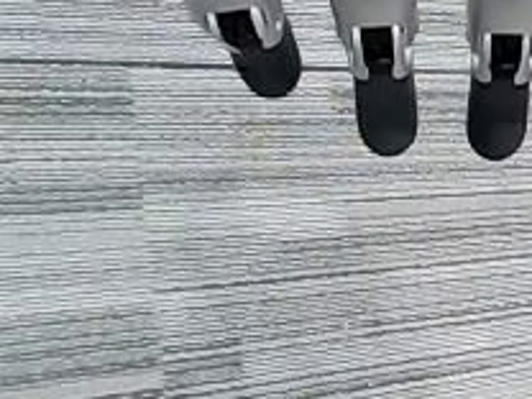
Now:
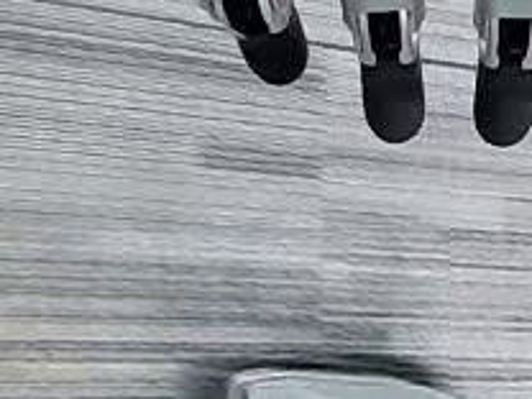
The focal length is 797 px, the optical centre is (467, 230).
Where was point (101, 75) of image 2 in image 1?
out of view
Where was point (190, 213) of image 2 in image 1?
out of view
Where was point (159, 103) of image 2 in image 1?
out of view
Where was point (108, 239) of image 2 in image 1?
out of view
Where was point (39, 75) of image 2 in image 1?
out of view
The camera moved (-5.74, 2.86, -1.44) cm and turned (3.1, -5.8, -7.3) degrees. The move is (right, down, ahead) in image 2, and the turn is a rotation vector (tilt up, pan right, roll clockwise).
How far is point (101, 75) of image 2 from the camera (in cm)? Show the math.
In image 1: out of view, so can't triangulate
Estimated depth ≈ 53.9 cm
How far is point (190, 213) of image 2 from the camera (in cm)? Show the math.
In image 1: out of view, so can't triangulate
Estimated depth ≈ 54.5 cm
